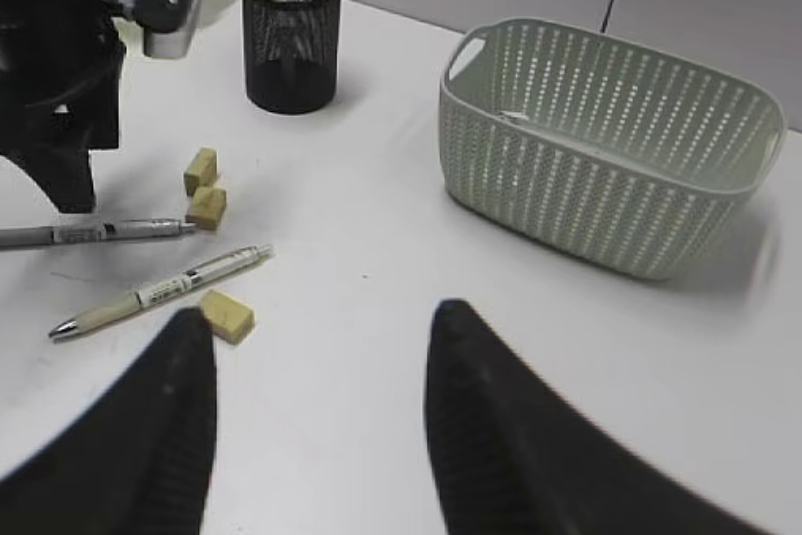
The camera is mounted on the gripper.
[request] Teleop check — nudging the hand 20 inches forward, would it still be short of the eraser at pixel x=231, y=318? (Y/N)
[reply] N
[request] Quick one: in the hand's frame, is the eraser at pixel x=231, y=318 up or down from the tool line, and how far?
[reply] down: 7.0 inches
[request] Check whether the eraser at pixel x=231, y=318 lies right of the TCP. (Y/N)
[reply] N
